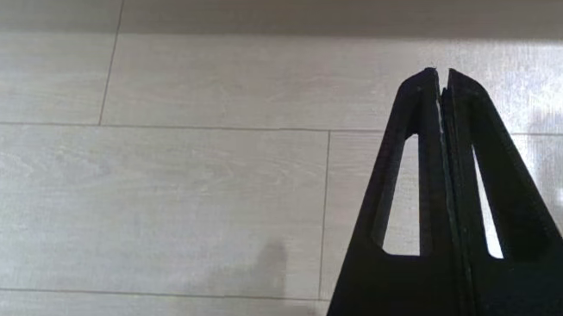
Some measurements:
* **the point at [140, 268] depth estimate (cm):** 70.1
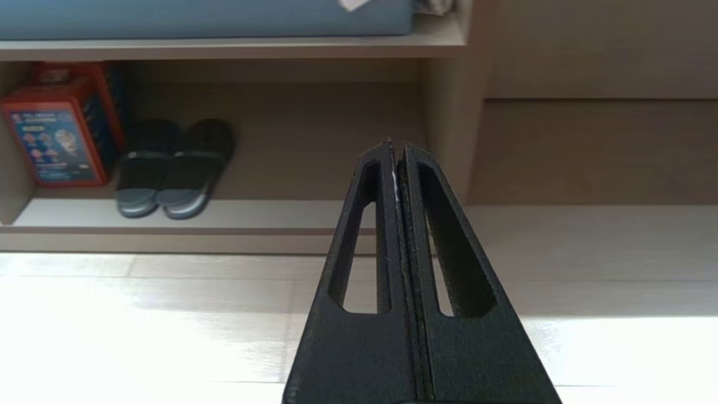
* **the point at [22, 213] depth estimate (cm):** 95.2
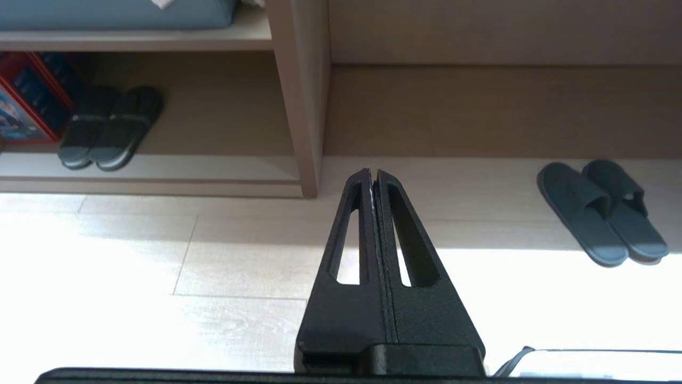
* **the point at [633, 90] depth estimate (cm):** 103.5
